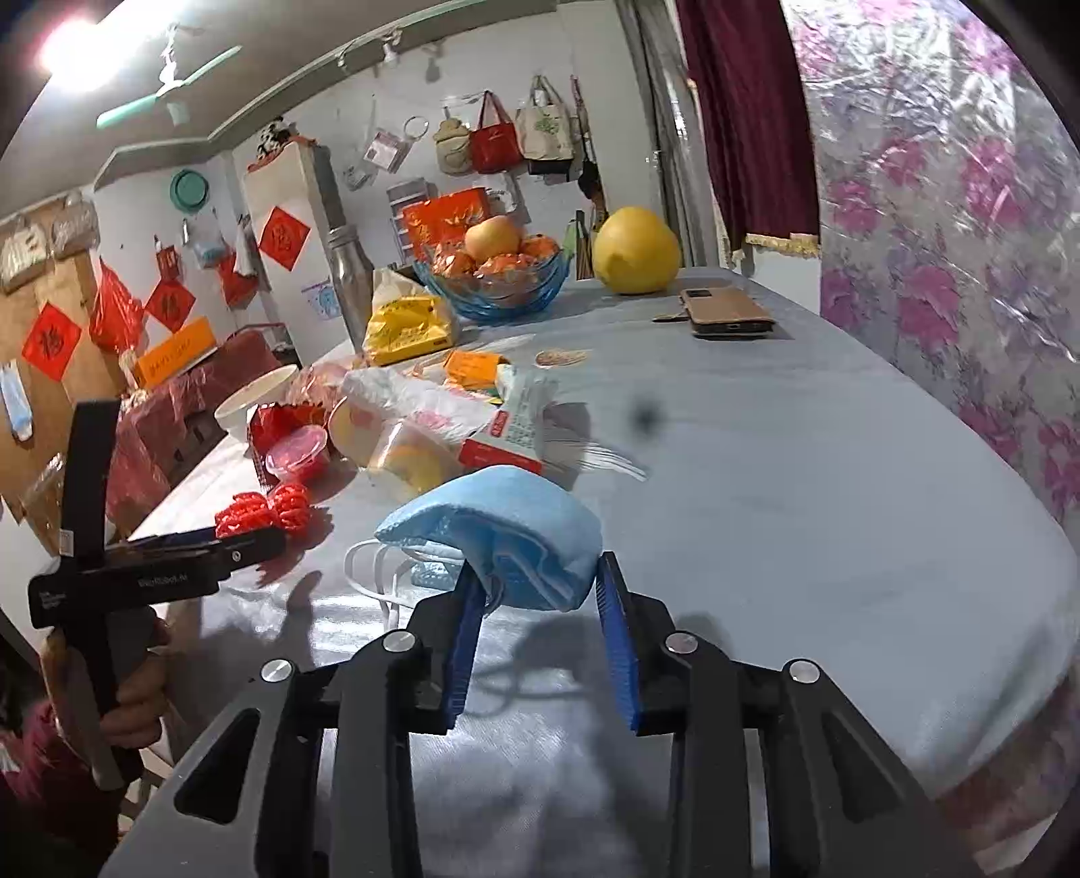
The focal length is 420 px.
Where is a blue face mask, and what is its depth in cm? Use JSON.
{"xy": [530, 541], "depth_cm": 11.6}
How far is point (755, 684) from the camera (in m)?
0.070
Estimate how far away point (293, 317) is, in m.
2.320
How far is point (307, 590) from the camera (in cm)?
20.1
